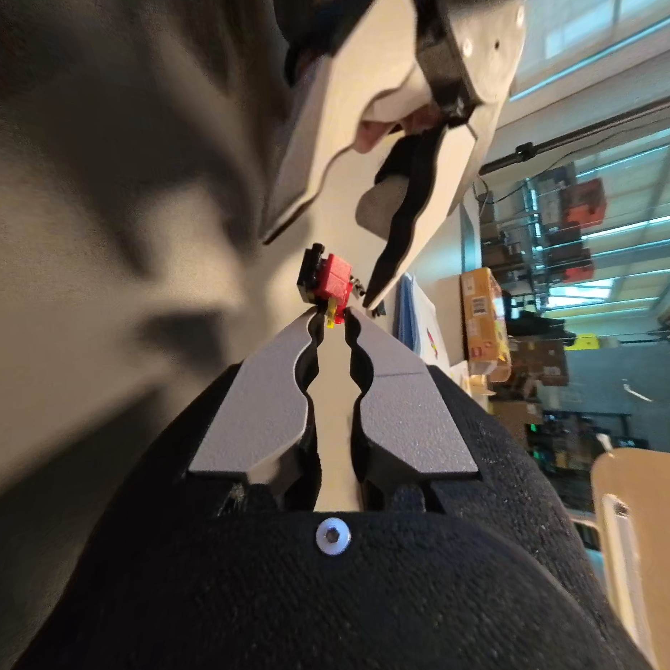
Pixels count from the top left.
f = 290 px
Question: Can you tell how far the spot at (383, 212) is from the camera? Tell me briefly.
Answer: Approximately 17.1 cm.

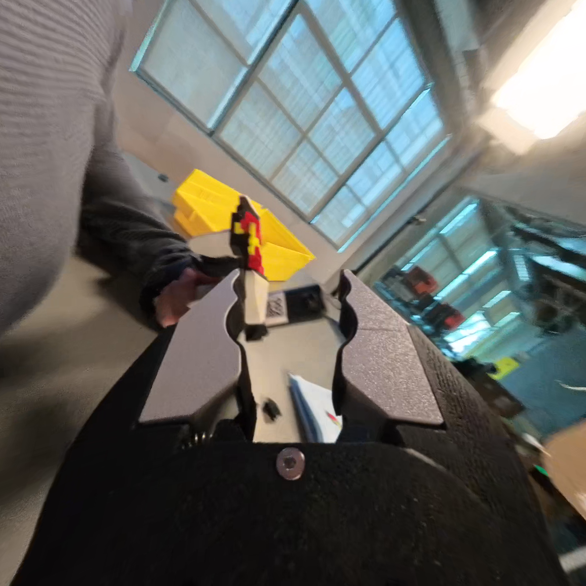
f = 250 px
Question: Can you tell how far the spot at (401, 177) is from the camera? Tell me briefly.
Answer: Approximately 343.5 cm.

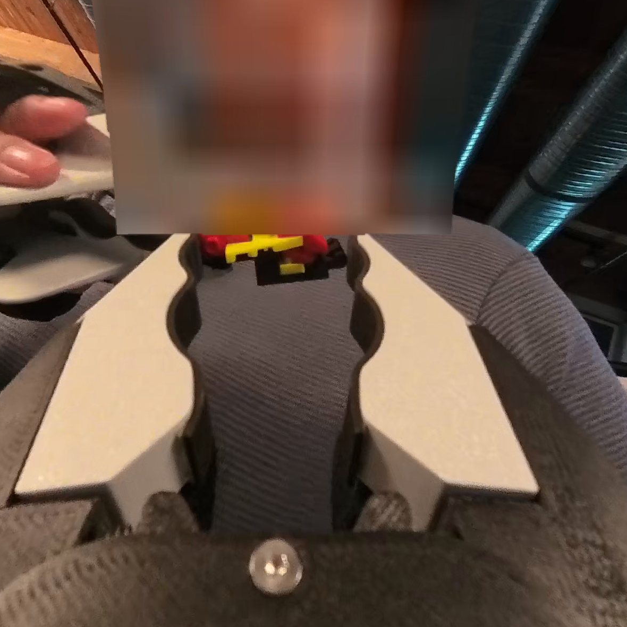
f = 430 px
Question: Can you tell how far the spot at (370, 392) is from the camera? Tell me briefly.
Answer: Approximately 8.0 cm.

